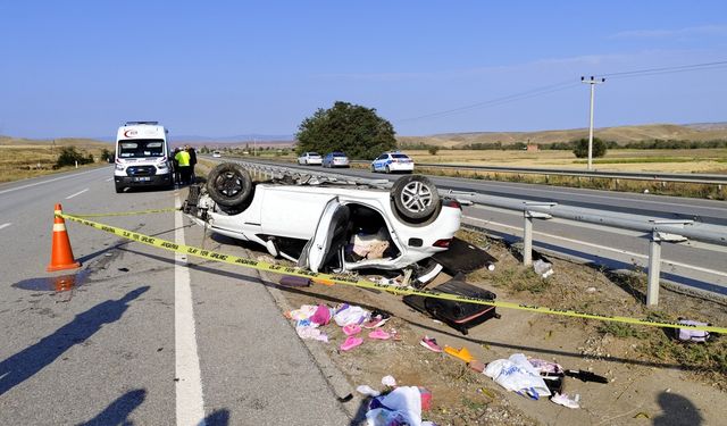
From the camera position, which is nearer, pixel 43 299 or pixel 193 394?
pixel 193 394

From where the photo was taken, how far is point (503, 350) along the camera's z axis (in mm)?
5180

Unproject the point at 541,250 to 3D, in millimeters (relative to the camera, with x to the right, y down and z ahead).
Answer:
(2417, 510, 7699)

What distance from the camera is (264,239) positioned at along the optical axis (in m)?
7.68

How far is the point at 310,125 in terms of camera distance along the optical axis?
78.6 m

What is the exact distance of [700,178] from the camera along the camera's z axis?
1986 cm

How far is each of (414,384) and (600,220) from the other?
326 centimetres

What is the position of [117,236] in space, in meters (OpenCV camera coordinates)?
(-4.46, 0.43, 10.27)

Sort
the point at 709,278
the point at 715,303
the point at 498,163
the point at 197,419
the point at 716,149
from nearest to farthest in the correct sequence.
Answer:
the point at 197,419 < the point at 715,303 < the point at 709,278 < the point at 498,163 < the point at 716,149

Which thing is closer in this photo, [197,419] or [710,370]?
[197,419]

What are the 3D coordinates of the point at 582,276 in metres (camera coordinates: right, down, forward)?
(2.50, 0.73, 6.47)

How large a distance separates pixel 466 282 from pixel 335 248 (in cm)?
168

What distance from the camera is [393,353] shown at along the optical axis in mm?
4496

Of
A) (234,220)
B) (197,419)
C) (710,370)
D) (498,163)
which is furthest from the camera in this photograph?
(498,163)

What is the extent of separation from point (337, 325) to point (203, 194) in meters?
4.12

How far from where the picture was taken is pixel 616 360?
4.68 m

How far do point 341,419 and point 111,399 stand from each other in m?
1.53

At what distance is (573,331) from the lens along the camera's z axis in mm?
5309

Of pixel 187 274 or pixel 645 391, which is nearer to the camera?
pixel 645 391

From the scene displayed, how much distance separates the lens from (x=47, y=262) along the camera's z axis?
319 inches

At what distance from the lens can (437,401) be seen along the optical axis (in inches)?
148

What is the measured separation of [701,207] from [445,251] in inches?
469

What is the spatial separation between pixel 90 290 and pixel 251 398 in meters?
3.65
